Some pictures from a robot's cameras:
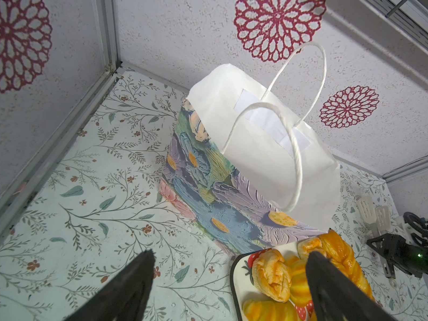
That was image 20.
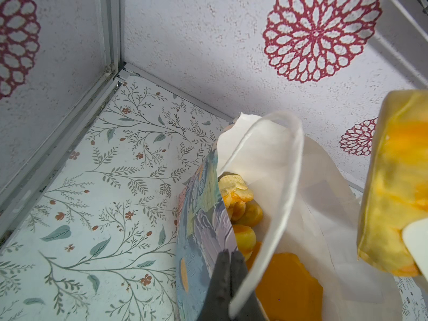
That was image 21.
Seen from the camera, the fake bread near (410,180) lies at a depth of 104 mm.
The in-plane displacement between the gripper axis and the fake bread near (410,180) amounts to 106 mm right and 30 mm up.
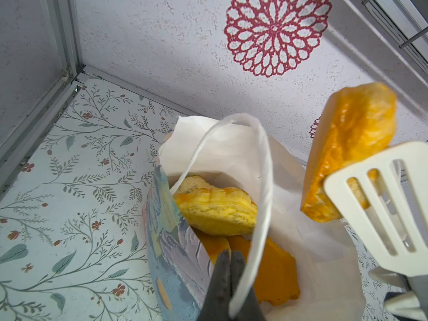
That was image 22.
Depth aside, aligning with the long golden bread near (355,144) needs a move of 76 mm right and 47 mm up.
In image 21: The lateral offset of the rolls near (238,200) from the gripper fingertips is 16 mm right.
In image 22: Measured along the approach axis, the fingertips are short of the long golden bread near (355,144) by 37 mm.
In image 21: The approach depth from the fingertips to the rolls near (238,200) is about 160 mm.
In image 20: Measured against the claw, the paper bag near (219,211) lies left.
